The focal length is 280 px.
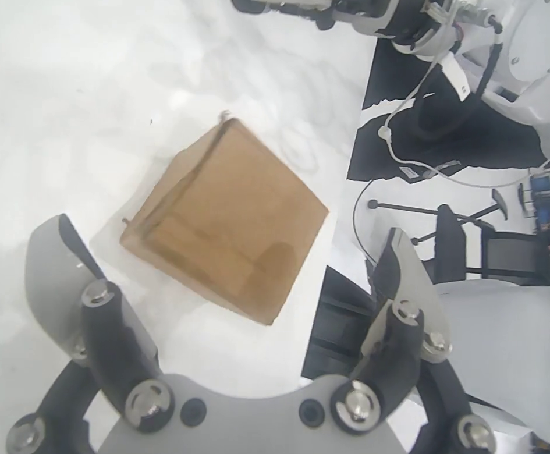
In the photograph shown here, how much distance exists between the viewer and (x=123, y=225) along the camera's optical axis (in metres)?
0.180

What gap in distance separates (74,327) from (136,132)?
0.515ft

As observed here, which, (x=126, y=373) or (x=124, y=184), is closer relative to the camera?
(x=126, y=373)

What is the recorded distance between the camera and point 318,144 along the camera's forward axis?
0.335 m

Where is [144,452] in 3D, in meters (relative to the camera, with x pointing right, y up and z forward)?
(-0.025, -0.043, 0.050)

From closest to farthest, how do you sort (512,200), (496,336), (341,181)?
(341,181) < (496,336) < (512,200)

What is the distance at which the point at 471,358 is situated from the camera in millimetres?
426

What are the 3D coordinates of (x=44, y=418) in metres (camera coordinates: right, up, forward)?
(-0.057, -0.048, 0.062)

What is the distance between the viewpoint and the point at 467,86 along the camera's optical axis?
20.0cm

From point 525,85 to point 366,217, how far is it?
1.532 metres

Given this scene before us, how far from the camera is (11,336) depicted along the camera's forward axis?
0.136 metres

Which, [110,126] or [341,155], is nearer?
[110,126]

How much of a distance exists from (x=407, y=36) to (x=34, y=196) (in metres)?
0.286

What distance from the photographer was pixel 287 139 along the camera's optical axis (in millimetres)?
297

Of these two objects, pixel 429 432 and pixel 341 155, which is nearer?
pixel 429 432

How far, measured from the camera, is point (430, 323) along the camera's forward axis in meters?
0.092

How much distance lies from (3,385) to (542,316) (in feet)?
1.855

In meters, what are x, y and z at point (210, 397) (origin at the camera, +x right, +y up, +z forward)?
(-0.014, -0.037, 0.060)

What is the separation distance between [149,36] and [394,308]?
24.7cm

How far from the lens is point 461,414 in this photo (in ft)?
0.231

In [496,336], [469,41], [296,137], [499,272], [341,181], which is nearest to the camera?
[469,41]

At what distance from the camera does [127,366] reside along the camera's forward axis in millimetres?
65

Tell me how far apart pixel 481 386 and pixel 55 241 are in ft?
1.784
